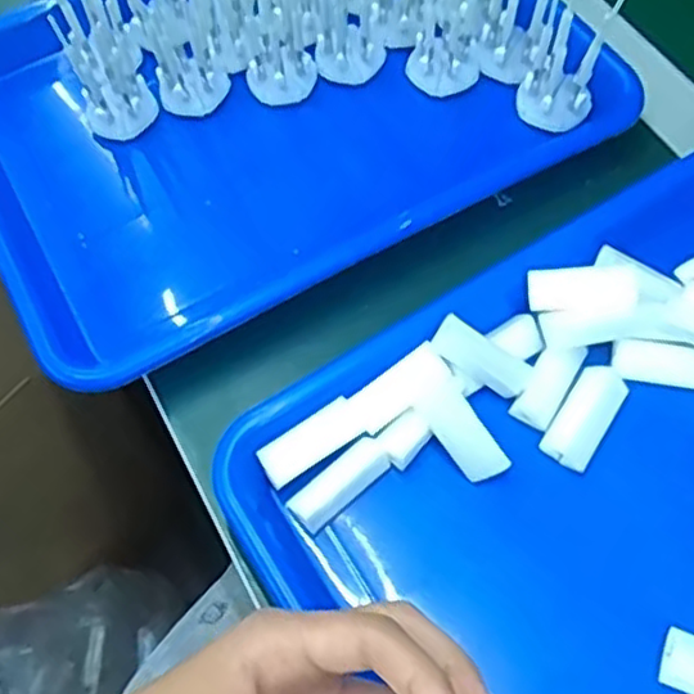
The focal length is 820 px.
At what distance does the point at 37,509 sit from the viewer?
744 millimetres

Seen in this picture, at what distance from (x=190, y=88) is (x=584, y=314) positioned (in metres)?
0.241

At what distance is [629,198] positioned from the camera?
395 millimetres

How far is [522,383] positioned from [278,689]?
0.177 m

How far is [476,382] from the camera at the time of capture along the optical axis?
0.370m

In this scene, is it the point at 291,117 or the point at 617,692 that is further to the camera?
the point at 291,117

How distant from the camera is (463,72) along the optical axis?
45.1cm

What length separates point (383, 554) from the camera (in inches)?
13.96

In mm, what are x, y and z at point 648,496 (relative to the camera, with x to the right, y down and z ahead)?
(127, 63, 356)

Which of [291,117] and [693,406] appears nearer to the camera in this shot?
[693,406]

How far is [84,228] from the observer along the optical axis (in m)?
0.427

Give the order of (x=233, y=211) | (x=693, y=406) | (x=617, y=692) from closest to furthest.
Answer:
(x=617, y=692)
(x=693, y=406)
(x=233, y=211)

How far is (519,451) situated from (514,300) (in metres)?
0.069

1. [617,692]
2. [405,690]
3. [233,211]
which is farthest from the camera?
[233,211]

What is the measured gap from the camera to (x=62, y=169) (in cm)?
45.2

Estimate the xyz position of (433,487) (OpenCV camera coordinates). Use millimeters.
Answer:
(37, 61, 361)

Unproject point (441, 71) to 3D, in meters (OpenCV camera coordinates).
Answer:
(0.052, -0.151, 0.448)

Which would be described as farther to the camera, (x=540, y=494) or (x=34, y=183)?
(x=34, y=183)

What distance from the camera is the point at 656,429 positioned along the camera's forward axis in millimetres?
366

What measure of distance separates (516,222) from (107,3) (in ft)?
0.833

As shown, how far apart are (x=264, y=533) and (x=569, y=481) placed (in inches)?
5.23

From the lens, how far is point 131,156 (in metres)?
0.446

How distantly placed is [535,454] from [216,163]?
0.741 feet
